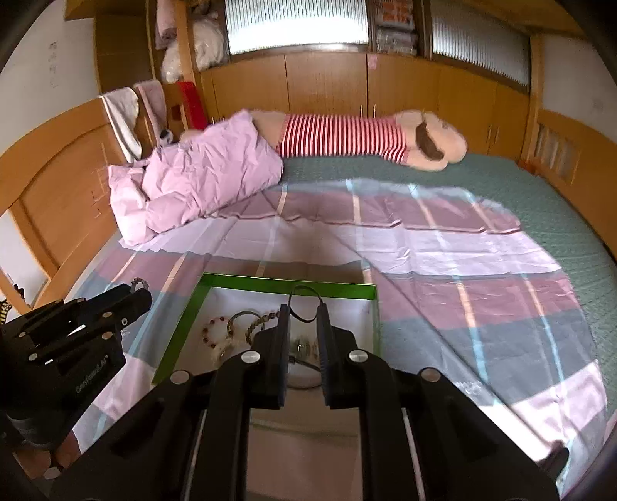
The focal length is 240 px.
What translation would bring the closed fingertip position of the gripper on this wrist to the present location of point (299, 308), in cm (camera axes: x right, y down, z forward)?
(-1.0, 5.5, 24.0)

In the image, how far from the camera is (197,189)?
0.582m

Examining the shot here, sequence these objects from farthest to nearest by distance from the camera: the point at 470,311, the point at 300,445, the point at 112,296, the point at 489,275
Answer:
the point at 489,275 → the point at 470,311 → the point at 300,445 → the point at 112,296

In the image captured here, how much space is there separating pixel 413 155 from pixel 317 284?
2.385 feet

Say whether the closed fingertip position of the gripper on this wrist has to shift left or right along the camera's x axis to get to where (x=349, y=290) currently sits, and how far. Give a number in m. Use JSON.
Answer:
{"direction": "right", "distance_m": 0.063}

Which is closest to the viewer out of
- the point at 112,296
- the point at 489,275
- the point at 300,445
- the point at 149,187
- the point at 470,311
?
the point at 112,296

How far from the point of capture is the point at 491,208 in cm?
55.7

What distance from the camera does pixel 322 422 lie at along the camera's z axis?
9.66 inches

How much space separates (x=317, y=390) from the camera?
0.280 metres

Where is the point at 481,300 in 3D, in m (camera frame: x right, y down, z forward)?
(0.331, 0.093, 0.351)

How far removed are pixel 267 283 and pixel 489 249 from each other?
508 millimetres

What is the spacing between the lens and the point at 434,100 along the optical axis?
88.1 centimetres

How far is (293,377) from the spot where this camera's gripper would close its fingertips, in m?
0.218

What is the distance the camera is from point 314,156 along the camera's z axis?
36.27 inches

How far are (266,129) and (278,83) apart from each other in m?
0.317

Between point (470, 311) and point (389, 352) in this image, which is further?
point (470, 311)

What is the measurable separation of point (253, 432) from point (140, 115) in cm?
97.5

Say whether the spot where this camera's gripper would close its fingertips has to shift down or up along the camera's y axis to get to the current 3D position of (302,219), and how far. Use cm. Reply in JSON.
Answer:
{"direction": "up", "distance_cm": 11.2}

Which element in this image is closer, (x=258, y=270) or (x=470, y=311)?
(x=470, y=311)

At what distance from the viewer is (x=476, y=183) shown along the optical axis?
710 mm

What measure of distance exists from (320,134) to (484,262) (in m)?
0.760

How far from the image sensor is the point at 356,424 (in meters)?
0.238

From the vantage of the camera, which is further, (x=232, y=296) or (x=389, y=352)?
(x=232, y=296)

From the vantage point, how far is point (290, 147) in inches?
35.48

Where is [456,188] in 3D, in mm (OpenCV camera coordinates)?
(481, -199, 629)

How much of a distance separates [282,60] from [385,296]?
1106mm

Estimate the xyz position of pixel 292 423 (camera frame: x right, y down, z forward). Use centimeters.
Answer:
(-1.7, 22.1, 24.6)
